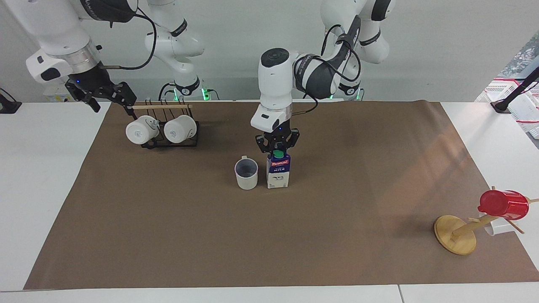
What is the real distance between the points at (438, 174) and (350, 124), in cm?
39.9
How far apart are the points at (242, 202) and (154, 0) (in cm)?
79.5
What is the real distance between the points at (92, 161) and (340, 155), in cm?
100.2
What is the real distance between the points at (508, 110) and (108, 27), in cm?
220.6
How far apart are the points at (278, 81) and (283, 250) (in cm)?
54.0
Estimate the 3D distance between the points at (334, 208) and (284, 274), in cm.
28.8
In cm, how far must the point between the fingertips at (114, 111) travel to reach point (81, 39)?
23.3
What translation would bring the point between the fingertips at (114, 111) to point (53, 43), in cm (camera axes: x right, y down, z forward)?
2.1, -9.0, -22.3
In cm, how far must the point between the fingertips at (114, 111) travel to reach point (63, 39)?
24.7
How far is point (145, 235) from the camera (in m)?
0.865
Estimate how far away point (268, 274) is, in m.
0.800
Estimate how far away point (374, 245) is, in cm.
86.0
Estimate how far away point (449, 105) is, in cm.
125.9
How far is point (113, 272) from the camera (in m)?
0.795
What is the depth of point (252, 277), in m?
0.796
